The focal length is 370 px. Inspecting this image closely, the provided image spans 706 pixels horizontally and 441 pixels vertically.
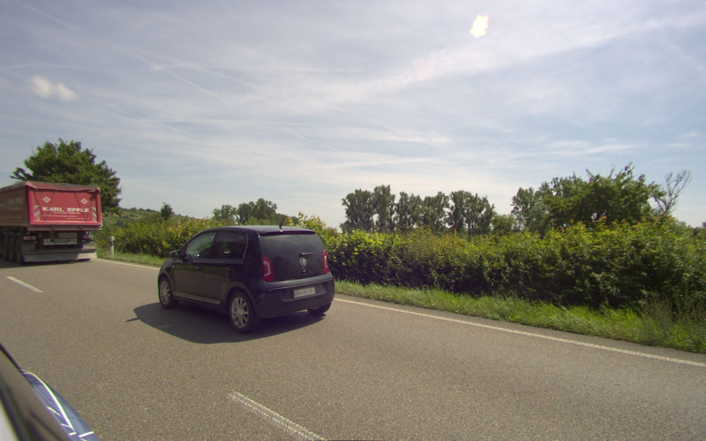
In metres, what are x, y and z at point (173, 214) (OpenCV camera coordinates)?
(-29.77, -0.87, 62.66)

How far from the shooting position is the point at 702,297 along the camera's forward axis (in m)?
5.62

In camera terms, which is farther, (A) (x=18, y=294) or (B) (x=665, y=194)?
(B) (x=665, y=194)

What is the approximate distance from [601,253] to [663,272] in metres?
0.92

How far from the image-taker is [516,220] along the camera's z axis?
30.2m

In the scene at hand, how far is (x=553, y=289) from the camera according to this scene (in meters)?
7.23

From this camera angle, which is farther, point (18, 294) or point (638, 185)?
point (638, 185)

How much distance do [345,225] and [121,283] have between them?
7638 mm

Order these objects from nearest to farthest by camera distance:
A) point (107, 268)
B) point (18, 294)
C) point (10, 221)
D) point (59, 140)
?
1. point (18, 294)
2. point (107, 268)
3. point (10, 221)
4. point (59, 140)

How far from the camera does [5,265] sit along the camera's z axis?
14.7 m

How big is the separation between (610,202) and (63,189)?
28060 millimetres

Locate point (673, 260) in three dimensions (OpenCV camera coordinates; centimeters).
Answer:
(551, 67, 620)

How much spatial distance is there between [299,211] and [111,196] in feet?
26.0

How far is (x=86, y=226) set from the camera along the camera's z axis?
13.6 metres

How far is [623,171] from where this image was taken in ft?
77.3

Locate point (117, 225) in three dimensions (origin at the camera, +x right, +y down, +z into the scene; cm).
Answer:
(-910, 25, 1449)

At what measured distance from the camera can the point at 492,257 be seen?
8361 millimetres

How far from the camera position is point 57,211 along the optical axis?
12974 millimetres

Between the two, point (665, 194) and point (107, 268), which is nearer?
point (107, 268)

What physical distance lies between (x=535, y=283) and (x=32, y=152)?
124ft

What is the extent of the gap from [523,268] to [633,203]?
899 inches

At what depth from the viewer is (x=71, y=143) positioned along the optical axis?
31.3 meters

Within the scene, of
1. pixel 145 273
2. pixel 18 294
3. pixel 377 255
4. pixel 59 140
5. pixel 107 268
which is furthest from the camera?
pixel 59 140
